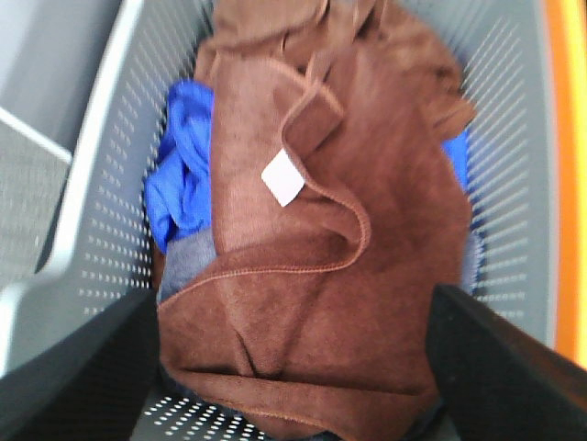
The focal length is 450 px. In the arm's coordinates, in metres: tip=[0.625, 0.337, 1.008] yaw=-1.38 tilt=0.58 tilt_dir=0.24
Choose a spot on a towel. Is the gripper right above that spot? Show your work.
Towel: at (312, 275)
Spot straight below the gripper: (293, 308)
Offset right in the picture: about 0.012 m
Offset up in the picture: about 0.020 m
Picture right, in the arm's axes = (cos(yaw), sin(yaw)) = (cos(-1.38), sin(-1.38)) = (0.190, -0.982)
Picture up, in the arm's axes = (-sin(yaw), cos(yaw)) = (0.982, 0.190)
Move = offset right * picture right + offset up * picture up = 0.012 * (0.190, -0.982) + 0.020 * (0.982, 0.190) = (0.022, -0.008) m
Target = tip + move = (0.625, 0.337) + (0.022, -0.008) = (0.647, 0.329) m
Distance to move = sqrt(0.022^2 + (-0.008)^2) = 0.023 m
Lined up (within 0.02 m)? 0.023 >= 0.02, so no
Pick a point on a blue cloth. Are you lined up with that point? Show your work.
Blue cloth: at (183, 175)
Spot straight below the gripper: (293, 308)
Offset right in the picture: about -0.087 m
Offset up in the picture: about 0.099 m
Picture right, in the arm's axes = (cos(yaw), sin(yaw)) = (cos(-1.38), sin(-1.38)) = (0.190, -0.982)
Picture up, in the arm's axes = (-sin(yaw), cos(yaw)) = (0.982, 0.190)
Move = offset right * picture right + offset up * picture up = -0.087 * (0.190, -0.982) + 0.099 * (0.982, 0.190) = (0.081, 0.104) m
Target = tip + move = (0.625, 0.337) + (0.081, 0.104) = (0.706, 0.441) m
Distance to move = sqrt(0.081^2 + 0.104^2) = 0.132 m
Lined up (within 0.02 m)? 0.132 >= 0.02, so no
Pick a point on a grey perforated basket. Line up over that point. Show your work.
Grey perforated basket: at (110, 184)
Spot straight below the gripper: (293, 308)
Offset right in the picture: about -0.117 m
Offset up in the picture: about 0.076 m
Picture right, in the arm's axes = (cos(yaw), sin(yaw)) = (cos(-1.38), sin(-1.38)) = (0.190, -0.982)
Picture up, in the arm's axes = (-sin(yaw), cos(yaw)) = (0.982, 0.190)
Move = offset right * picture right + offset up * picture up = -0.117 * (0.190, -0.982) + 0.076 * (0.982, 0.190) = (0.052, 0.129) m
Target = tip + move = (0.625, 0.337) + (0.052, 0.129) = (0.677, 0.466) m
Distance to move = sqrt(0.052^2 + 0.129^2) = 0.139 m
Lined up to begin with (within 0.02 m)? 0.139 >= 0.02, so no
